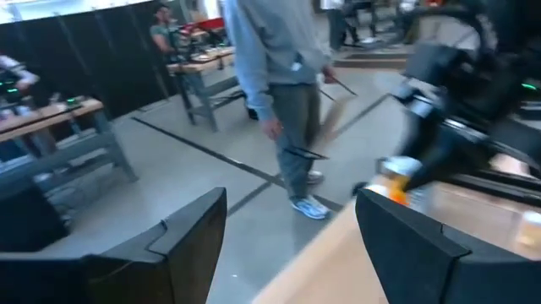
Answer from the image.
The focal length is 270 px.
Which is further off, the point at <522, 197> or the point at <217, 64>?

the point at <217, 64>

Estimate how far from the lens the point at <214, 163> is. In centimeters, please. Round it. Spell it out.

two hundred eighty-one centimetres

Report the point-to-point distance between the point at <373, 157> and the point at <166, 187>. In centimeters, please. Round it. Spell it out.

one hundred ninety centimetres

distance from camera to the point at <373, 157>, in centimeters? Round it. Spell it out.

two hundred thirty-six centimetres

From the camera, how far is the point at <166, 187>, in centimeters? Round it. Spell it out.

two hundred fifty-eight centimetres

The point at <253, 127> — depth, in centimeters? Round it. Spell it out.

three hundred forty-seven centimetres

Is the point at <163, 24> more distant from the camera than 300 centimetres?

yes

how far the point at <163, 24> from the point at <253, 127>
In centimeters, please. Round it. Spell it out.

one hundred ninety-four centimetres

